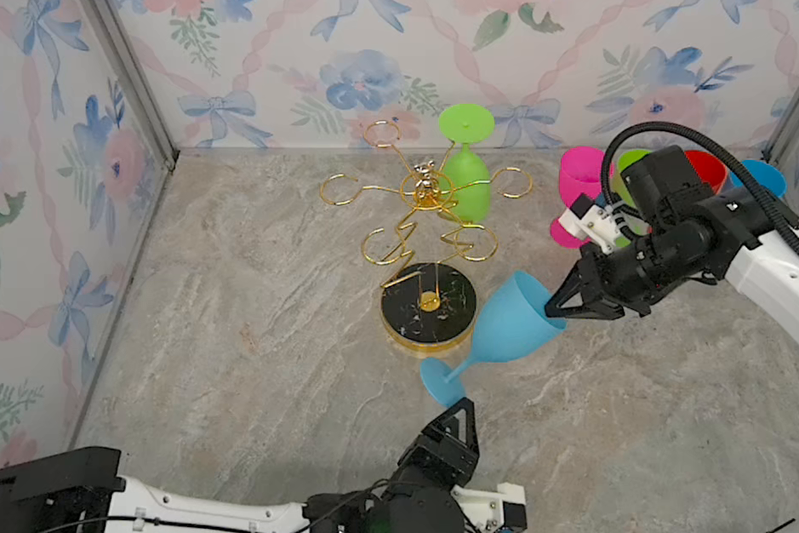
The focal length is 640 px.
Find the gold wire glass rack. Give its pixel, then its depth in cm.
(428, 300), 99.9 cm
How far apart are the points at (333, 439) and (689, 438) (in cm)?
49.8
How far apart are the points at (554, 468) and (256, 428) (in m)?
0.417
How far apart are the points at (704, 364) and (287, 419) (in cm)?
62.4
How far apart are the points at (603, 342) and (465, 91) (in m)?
0.506
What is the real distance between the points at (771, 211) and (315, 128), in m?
0.871
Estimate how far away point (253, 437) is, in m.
0.892
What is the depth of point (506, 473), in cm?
85.7
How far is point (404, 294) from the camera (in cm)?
100.4
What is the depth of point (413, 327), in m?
0.976
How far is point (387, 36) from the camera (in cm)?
107.3
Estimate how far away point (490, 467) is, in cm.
86.0
